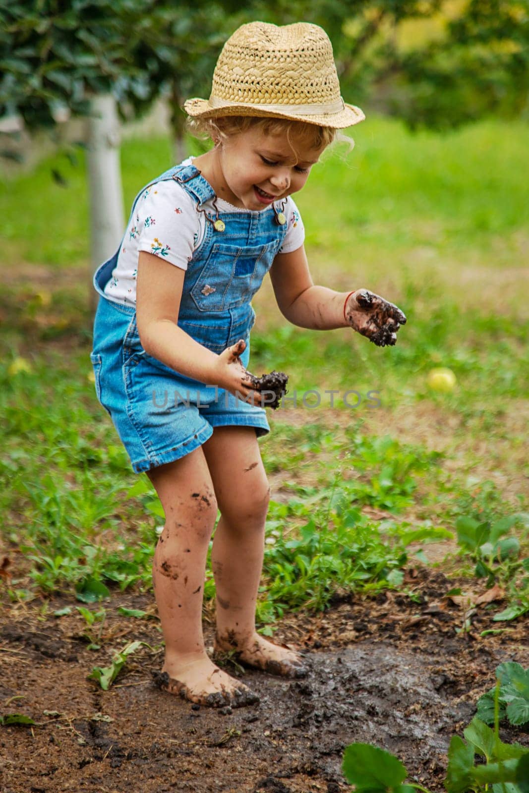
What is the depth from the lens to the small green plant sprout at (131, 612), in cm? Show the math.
Edges: (117, 609), (149, 615)
Actual span across the line of sight: about 9.1 cm
Span in pixels = sqrt((149 - 117)^2 + (615 - 609)^2) = 33 px
Focal length: about 1740 px
Depth = focal length * actual span / span in pixels = 1740 * 9.1 / 33 = 479.8 cm
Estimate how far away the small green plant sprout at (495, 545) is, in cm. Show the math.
Edges: (455, 526), (526, 526)
Actual span across the line of sight: about 21.8 cm
Span in pixels = 526 - 455 = 71 px
Depth = focal length * actual span / span in pixels = 1740 * 21.8 / 71 = 534.3 cm
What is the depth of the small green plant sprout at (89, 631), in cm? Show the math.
Edges: (88, 609), (88, 649)
Actual span across the line of sight: about 11.2 cm
Span in pixels = 649 - 609 = 40 px
Depth = focal length * actual span / span in pixels = 1740 * 11.2 / 40 = 487.2 cm
